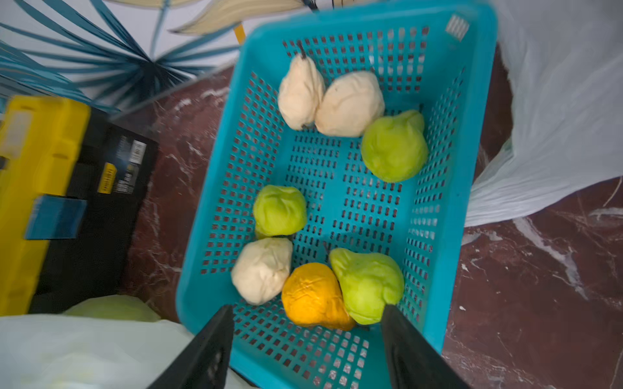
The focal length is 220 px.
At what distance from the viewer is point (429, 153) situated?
238 mm

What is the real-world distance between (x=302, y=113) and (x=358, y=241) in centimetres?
17.3

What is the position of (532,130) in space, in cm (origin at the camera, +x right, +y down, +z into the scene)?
(16.1, -4.0, 15.5)

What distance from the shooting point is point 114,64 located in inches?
18.15

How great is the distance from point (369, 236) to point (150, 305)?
437mm

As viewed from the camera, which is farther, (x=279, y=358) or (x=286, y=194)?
(x=286, y=194)

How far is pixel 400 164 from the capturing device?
0.737 feet

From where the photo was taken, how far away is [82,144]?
1.196ft

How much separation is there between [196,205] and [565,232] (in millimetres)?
506

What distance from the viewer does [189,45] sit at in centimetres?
43.2

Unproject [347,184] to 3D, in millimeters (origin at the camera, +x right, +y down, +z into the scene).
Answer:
(57, -10, 304)

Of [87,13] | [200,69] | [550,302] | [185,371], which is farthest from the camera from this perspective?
[200,69]

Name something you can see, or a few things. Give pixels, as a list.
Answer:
- mesh basket (471, 134)

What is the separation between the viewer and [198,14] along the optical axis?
1.240ft

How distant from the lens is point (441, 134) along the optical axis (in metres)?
0.21

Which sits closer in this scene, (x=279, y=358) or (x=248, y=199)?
(x=279, y=358)

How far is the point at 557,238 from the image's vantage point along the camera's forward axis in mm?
216

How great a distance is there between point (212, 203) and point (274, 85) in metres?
0.18
